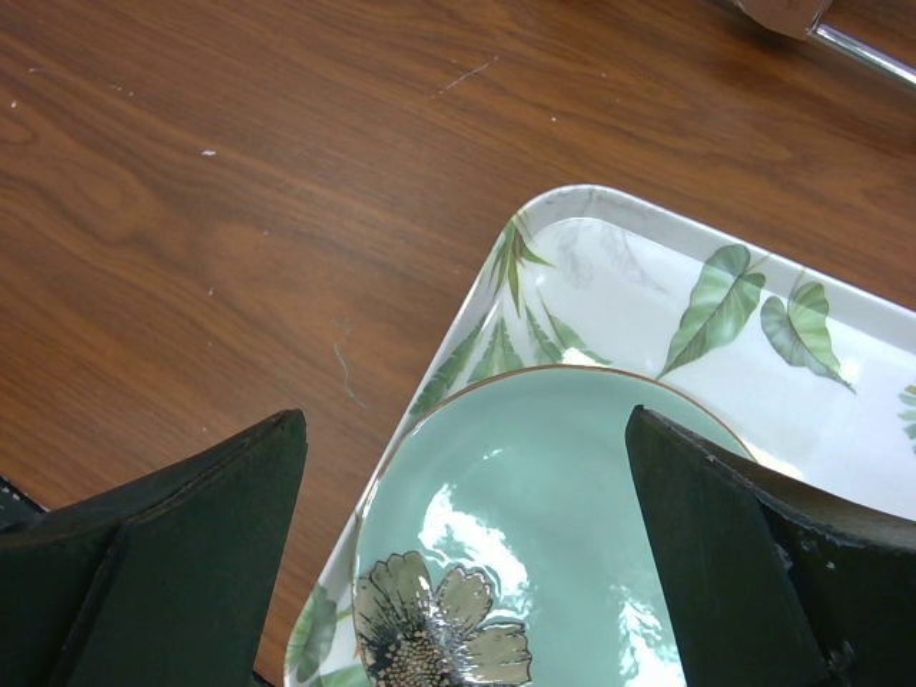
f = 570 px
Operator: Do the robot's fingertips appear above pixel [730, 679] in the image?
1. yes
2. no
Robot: 1
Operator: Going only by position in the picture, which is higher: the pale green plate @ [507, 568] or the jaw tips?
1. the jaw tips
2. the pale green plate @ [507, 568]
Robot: 1
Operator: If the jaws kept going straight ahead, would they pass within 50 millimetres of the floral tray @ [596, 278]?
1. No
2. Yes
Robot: 1
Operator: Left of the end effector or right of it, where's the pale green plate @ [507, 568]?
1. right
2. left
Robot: 1
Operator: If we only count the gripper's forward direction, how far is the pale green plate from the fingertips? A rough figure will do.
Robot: 9 millimetres
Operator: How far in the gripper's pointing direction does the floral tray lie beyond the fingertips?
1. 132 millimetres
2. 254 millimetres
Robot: 1
